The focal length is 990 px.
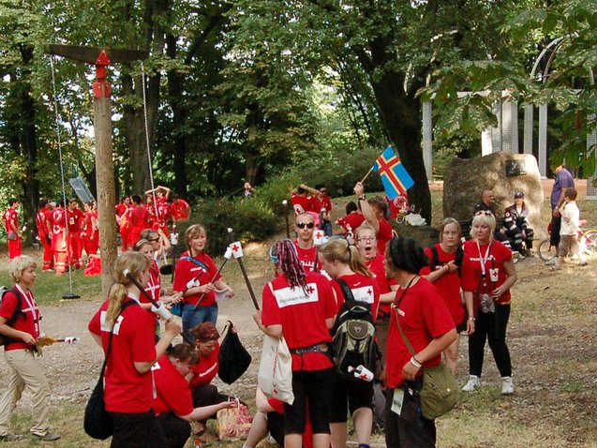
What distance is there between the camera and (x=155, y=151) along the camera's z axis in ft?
111

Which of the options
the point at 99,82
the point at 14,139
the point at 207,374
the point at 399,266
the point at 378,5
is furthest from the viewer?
the point at 14,139

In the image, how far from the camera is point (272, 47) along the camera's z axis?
64.5ft

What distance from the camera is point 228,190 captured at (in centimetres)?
3536

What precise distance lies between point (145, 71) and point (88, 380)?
13.2 metres

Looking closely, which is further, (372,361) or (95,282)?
(95,282)

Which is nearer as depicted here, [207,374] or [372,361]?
[372,361]

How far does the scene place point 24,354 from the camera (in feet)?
29.1

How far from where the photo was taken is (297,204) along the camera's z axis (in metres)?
19.8

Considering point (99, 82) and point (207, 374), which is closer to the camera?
point (207, 374)

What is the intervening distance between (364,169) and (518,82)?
62.1ft

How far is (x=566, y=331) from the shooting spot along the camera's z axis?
12.3 metres

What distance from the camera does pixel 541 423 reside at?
8201 mm

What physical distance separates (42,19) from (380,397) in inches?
812

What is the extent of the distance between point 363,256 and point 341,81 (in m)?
21.2

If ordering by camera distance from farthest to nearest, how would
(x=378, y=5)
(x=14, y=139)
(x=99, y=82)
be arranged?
(x=14, y=139), (x=378, y=5), (x=99, y=82)

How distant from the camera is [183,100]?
3435 cm

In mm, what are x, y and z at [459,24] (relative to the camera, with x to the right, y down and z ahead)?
(3027, -3723, 18588)

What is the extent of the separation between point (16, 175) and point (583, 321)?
82.1 feet

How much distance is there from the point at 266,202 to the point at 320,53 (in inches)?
173

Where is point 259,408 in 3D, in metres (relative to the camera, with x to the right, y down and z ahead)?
(-0.29, 1.38, 7.37)

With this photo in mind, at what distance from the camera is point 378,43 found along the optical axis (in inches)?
793

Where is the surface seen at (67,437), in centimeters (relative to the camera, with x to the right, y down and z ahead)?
(-216, 199, 923)
